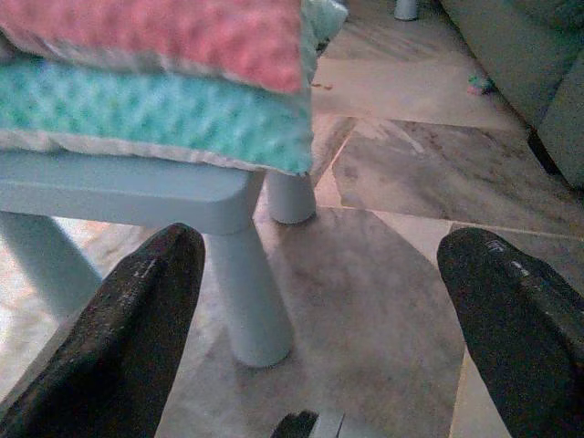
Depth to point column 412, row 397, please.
20 inches
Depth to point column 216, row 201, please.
12 inches
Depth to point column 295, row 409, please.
19 inches
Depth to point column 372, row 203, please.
30 inches
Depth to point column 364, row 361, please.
21 inches
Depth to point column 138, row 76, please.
11 inches
